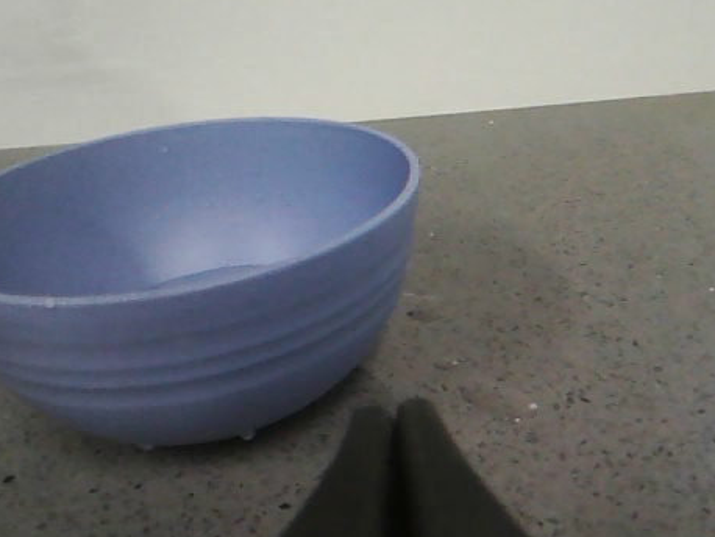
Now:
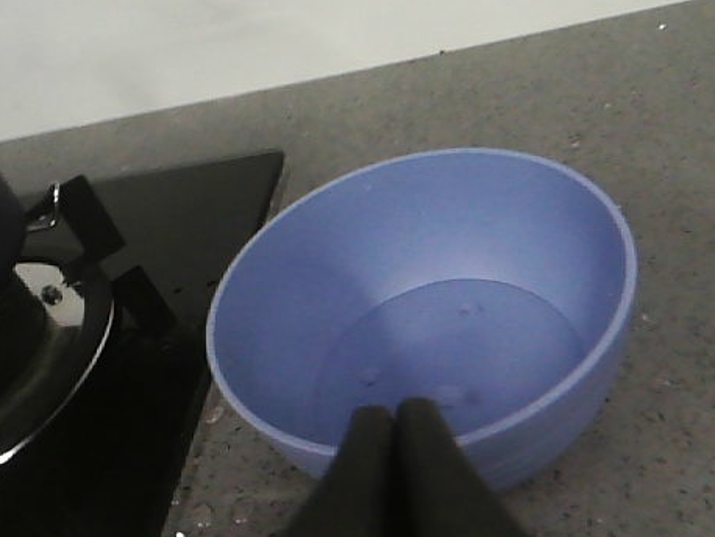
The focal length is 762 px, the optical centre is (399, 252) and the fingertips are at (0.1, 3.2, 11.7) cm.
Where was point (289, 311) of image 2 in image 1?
[43, 261]
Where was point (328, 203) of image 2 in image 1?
[114, 158]
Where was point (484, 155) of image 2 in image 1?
[292, 124]
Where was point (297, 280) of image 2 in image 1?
[61, 231]
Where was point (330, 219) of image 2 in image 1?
[114, 179]
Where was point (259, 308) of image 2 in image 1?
[8, 243]
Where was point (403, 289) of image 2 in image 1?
[189, 271]
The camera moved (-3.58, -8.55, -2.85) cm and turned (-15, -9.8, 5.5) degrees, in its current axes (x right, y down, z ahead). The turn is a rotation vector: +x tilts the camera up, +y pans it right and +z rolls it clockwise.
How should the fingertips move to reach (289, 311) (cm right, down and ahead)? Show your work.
Same point in image 1: (43, 261)
Lens distortion: small
With the camera's turn undone = (43, 261) rotated by (15, 9.8, -5.5) degrees = (178, 90)
Shift in y = 90 - 311 = -221 px
Pixels from centre = 90 - 252 = -162 px
Depth = (focal length · move down - pixels from centre · move ahead) / shift = (762 · (-8.55) - (-162) · (-2.85)) / (-221) = (-6515.1 - 461.7) / (-221) = -6976.8 / (-221) = 31.6 cm
Right of the camera = (x - centre x) · depth / focal length = (289 - 399) · 31.6 / 762 = -4.6 cm
Down from the camera = (y - centre y) · depth / focal length = (311 - 252) · 31.6 / 762 = 2.4 cm
From the fingertips = (right, down, depth) - fingertips = (-4.6, 2.4, 31.6) - (0.1, 3.2, 11.7) = (-4.7, -0.8, 19.9) cm
Would the fingertips close on that exact spot? no
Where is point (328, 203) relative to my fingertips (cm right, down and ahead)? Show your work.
Same point in image 1: (114, 158)
Lens distortion: small
With the camera's turn undone = (114, 158) rotated by (15, 9.8, -5.5) degrees = (225, -23)
Shift in y = -23 - 203 = -226 px
Pixels from centre = -23 - 252 = -275 px
Depth = (focal length · move down - pixels from centre · move ahead) / shift = (762 · (-8.55) - (-275) · (-2.85)) / (-226) = (-6515.1 - 783.75) / (-226) = -7298.85 / (-226) = 32.3 cm
Right of the camera = (x - centre x) · depth / focal length = (328 - 399) · 32.3 / 762 = -3.0 cm
Down from the camera = (y - centre y) · depth / focal length = (203 - 252) · 32.3 / 762 = -2.1 cm
From the fingertips = (right, down, depth) - fingertips = (-3.0, -2.1, 32.3) - (0.1, 3.2, 11.7) = (-3.1, -5.3, 20.6) cm
Would the fingertips close on that exact spot? no
